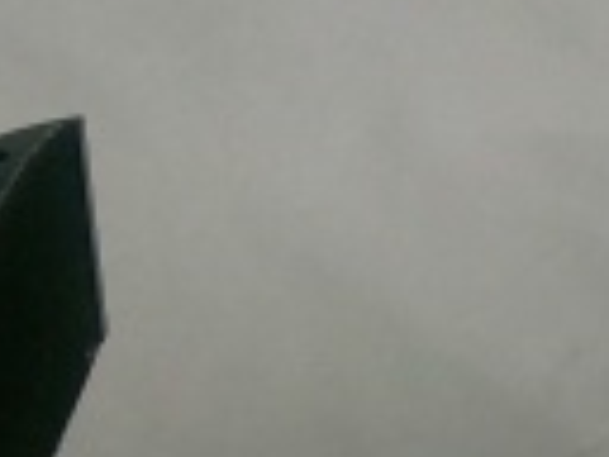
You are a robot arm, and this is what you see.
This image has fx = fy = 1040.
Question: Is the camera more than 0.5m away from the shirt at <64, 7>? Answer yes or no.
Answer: No.

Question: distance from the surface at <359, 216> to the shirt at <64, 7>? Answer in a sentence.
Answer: The distance is about 0.075m.

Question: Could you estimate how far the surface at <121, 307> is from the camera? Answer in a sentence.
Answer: It's roughly 0.165m from the lens.

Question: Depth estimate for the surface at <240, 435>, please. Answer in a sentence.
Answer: I'd estimate 0.150m.

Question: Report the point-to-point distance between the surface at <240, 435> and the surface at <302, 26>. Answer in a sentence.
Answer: That's roughly 0.084m.

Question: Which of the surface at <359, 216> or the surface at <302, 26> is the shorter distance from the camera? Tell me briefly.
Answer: Going with the surface at <359, 216>.

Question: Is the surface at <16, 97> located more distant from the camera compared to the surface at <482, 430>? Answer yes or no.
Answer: Yes.

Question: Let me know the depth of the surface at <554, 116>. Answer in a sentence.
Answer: The camera is 0.190m from the surface at <554, 116>.

